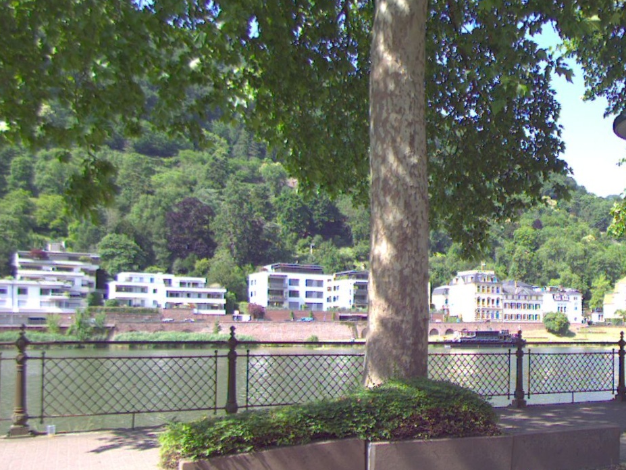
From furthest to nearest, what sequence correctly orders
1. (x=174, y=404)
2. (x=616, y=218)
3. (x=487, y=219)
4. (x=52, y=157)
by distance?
1. (x=616, y=218)
2. (x=487, y=219)
3. (x=174, y=404)
4. (x=52, y=157)

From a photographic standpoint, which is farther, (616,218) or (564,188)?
(616,218)

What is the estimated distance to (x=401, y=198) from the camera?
22.1 ft

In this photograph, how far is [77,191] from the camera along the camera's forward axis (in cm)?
833

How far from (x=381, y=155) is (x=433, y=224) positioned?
952cm

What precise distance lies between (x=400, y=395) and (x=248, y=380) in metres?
4.06

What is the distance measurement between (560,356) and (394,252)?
21.1 feet

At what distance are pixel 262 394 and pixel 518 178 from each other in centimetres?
699

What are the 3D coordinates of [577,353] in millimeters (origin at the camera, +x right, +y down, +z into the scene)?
(4922, 2091, 11671)

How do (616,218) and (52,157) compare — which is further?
(616,218)

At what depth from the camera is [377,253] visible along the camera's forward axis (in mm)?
6808

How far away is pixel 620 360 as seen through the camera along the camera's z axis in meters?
12.0

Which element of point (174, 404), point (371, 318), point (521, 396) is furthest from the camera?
point (521, 396)

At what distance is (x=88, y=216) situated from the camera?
8.89 meters

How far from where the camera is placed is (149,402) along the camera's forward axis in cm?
911

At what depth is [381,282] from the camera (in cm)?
680

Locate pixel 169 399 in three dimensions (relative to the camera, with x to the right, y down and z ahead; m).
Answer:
(-1.87, 2.10, 9.15)

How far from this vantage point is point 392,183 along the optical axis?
6.82 meters

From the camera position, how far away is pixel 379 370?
259 inches

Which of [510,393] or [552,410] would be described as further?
[510,393]

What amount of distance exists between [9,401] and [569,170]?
1042cm

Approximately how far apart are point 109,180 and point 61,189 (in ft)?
3.70

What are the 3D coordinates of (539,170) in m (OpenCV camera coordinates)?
(4.82, -1.36, 13.78)
